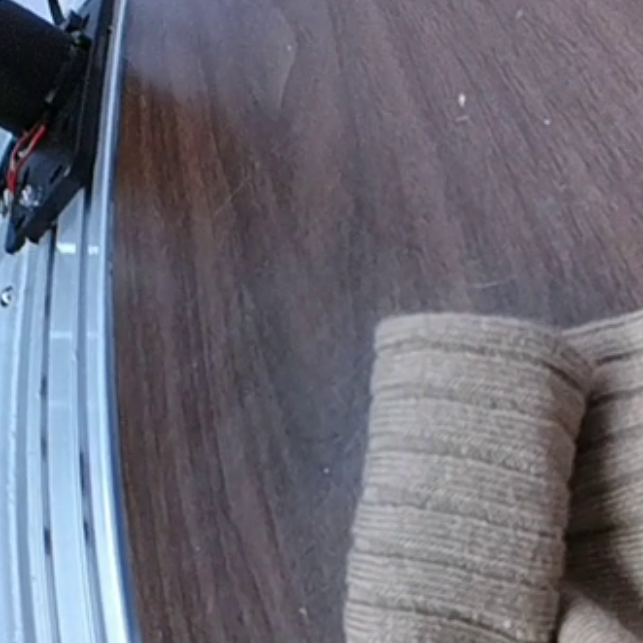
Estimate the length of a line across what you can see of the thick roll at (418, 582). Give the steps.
Physical size ≈ 2.7 cm
Edge pixels: (345, 573), (555, 599)
Size in pixels = √((555 - 345)² + (599 - 573)²) = 212 px
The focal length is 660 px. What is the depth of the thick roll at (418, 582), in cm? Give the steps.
Distance = focal length × physical size / size in pixels = 660 × 2.7 / 212 = 8.4 cm
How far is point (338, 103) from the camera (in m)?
0.15
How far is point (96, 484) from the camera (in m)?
0.17
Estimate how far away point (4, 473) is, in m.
0.22
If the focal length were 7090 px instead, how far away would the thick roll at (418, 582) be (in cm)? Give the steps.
Distance = focal length × physical size / size in pixels = 7090 × 2.7 / 212 = 90.3 cm
